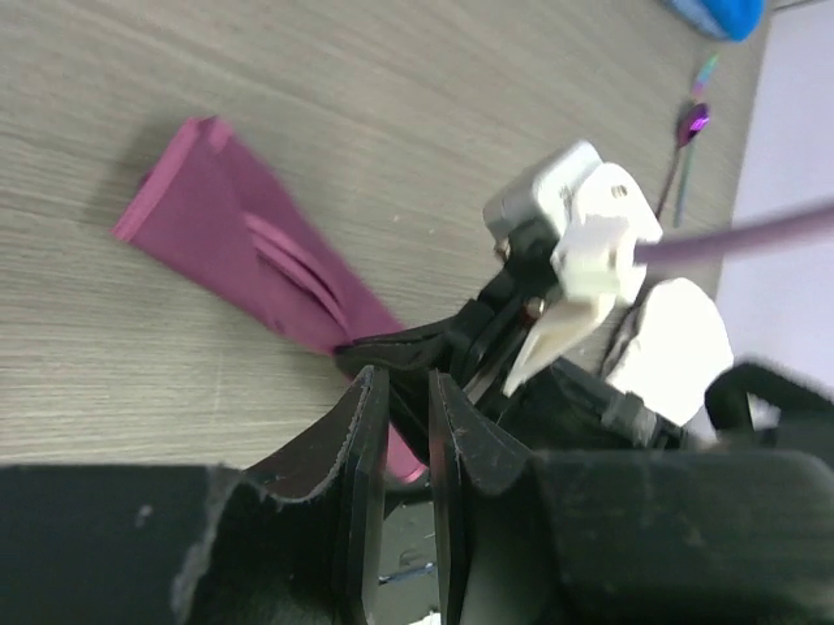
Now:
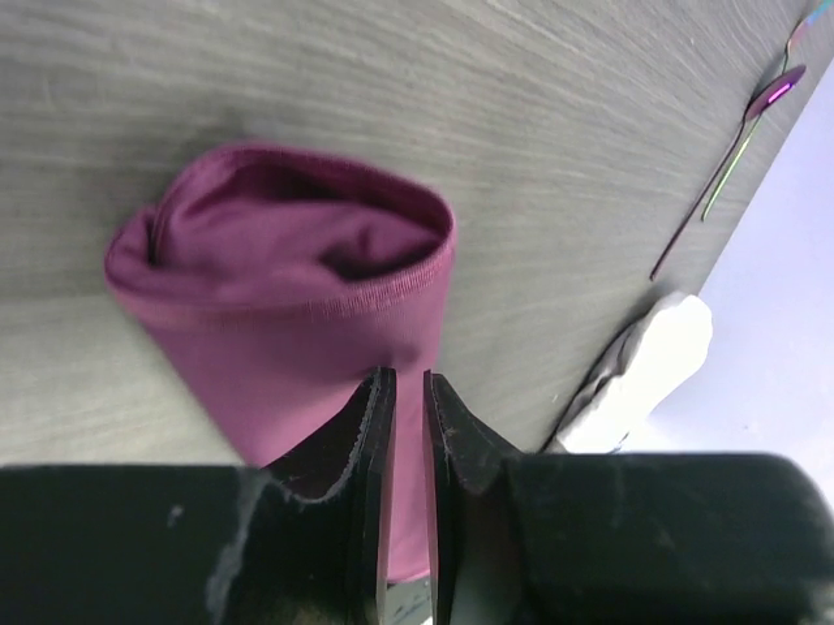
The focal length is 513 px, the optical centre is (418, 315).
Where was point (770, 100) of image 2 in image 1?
[694, 128]
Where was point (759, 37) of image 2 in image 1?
[660, 83]
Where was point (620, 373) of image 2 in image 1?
[635, 335]
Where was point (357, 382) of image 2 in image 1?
moved
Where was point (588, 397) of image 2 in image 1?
[614, 360]
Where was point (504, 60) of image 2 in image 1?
[473, 47]
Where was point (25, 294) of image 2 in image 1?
[273, 86]
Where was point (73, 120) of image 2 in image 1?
[298, 21]
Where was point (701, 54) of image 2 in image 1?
[612, 81]
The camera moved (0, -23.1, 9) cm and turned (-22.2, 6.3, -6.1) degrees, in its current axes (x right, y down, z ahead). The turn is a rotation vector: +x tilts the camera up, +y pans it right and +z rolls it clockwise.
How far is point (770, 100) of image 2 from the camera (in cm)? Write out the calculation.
In image 1: (694, 128)
Lens distortion: small
With the camera's turn undone = (694, 128) rotated by (22.2, -6.3, 6.1) degrees = (713, -90)
Parallax in y = -90 - 100 = -190 px
Pixels from centre = -90 - 315 = -405 px
Depth = (focal length * move down - pixels from centre * move ahead) / parallax = (513 * (-23.1) - (-405) * 9) / (-190) = (-11850.3 - (-3645)) / (-190) = -8205.3 / (-190) = 43.2 cm
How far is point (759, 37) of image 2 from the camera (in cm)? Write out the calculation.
In image 1: (660, 83)
Lens distortion: small
With the camera's turn undone = (660, 83) rotated by (22.2, -6.3, 6.1) degrees = (693, -165)
Parallax in y = -165 - 37 = -202 px
Pixels from centre = -165 - 315 = -480 px
Depth = (focal length * move down - pixels from centre * move ahead) / parallax = (513 * (-23.1) - (-480) * 9) / (-202) = (-11850.3 - (-4320)) / (-202) = -7530.3 / (-202) = 37.3 cm
